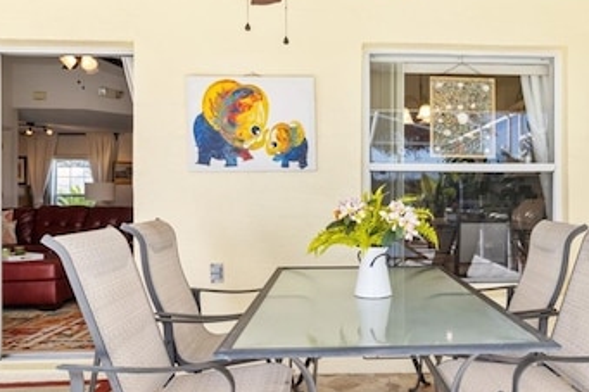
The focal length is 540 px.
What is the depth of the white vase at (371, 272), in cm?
228.9
